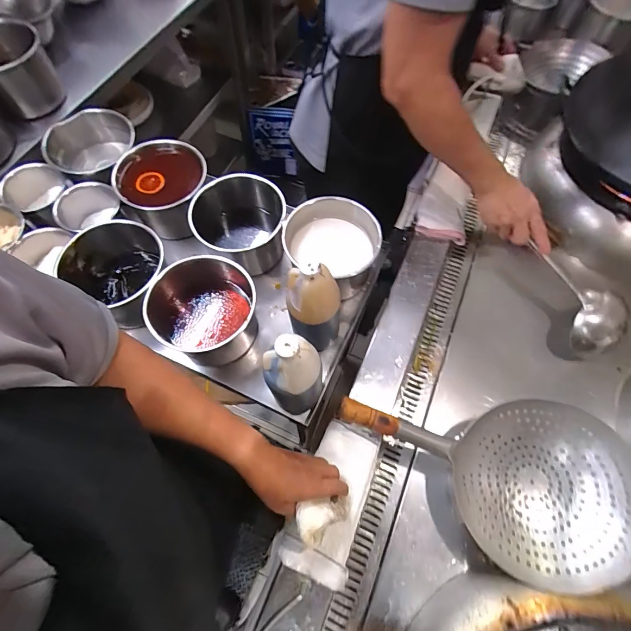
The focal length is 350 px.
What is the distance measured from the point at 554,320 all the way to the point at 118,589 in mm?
810

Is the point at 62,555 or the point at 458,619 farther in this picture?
the point at 458,619

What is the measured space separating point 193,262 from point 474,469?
1.895 feet

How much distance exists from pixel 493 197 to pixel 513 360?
0.34 metres

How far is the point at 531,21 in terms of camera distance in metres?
0.83

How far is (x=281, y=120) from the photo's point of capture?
4.714 feet

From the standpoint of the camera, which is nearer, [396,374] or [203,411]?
[203,411]

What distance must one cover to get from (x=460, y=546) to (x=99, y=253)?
0.79 meters

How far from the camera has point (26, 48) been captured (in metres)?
0.70

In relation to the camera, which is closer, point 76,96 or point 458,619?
point 458,619

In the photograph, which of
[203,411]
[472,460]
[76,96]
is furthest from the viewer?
[76,96]

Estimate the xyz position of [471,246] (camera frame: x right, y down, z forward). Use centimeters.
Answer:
(35.5, -15.8, 80.5)

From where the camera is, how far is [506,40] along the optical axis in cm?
89.7

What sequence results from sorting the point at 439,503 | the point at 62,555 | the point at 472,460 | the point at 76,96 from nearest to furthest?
the point at 62,555 → the point at 472,460 → the point at 439,503 → the point at 76,96

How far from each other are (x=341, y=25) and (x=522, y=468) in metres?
0.81

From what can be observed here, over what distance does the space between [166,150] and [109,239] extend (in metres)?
0.22

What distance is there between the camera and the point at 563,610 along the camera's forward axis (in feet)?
1.49

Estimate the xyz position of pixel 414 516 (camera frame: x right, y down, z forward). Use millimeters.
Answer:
(165, 335, 588)

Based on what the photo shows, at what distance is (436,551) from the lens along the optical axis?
1.847 feet

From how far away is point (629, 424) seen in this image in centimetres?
63.0

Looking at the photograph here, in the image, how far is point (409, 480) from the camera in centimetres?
60.7

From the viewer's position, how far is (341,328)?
68.7cm

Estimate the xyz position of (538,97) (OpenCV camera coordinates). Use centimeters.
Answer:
(54.8, -53.6, 86.9)
